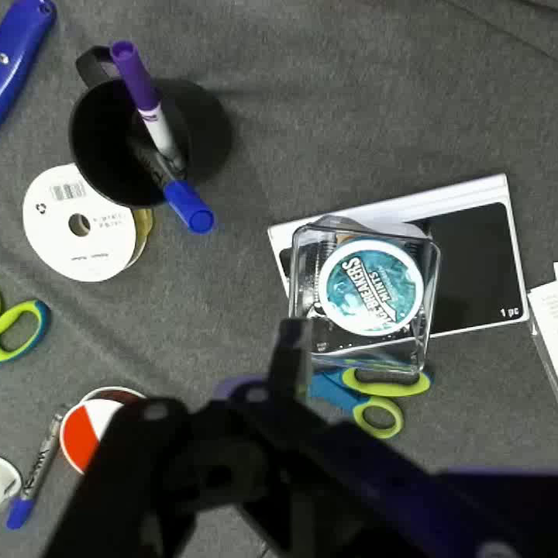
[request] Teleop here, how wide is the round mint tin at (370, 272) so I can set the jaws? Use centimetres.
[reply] about 7.6 centimetres
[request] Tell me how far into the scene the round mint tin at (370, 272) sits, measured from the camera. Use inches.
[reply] about 15.9 inches
